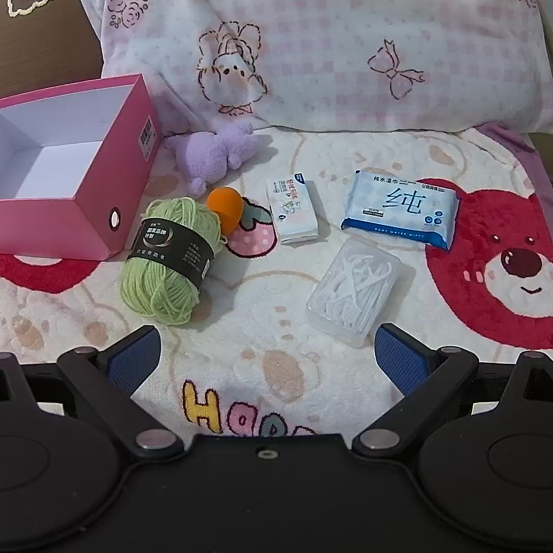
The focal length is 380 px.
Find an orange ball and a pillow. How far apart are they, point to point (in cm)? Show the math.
Orange ball: pixel (225, 208), depth ~ 39.0 cm
Pillow: pixel (320, 19), depth ~ 40.8 cm
Offset across the image ~ 26.5 cm
Depth offset = 40.8 - 39.0 = 1.8 cm
Straight-line distance = sqrt(offset across the image**2 + depth offset**2) = sqrt(26.5**2 + 1.8**2) = 26.6 cm
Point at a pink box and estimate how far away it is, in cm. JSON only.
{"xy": [31, 176], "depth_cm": 48.6}
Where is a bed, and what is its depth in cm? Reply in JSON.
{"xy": [269, 349], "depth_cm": 32.3}
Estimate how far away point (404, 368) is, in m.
0.108
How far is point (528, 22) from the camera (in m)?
0.355
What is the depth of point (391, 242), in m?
0.379
